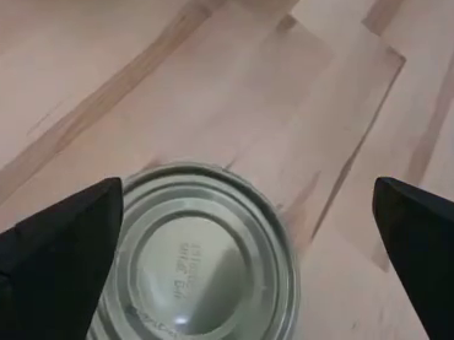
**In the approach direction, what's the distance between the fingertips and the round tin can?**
The round tin can: 4.4 cm.

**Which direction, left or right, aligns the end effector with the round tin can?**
It's left for the round tin can.

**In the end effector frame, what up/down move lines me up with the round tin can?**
Roughly 7.1 cm down.

